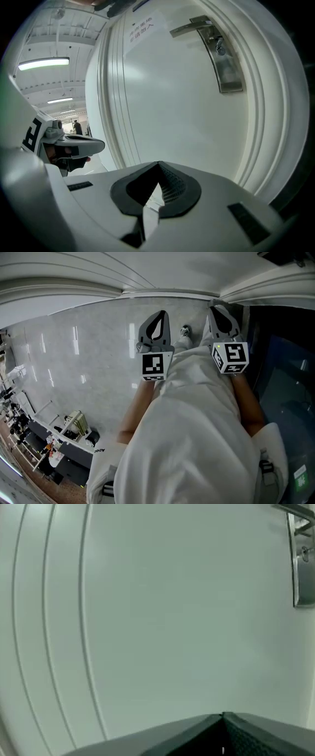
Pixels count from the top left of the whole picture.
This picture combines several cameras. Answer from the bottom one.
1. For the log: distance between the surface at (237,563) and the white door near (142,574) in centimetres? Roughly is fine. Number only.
18
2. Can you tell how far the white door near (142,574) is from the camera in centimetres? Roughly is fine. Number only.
30
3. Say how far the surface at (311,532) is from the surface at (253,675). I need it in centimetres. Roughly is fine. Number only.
39
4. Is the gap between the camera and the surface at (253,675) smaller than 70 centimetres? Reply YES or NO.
YES
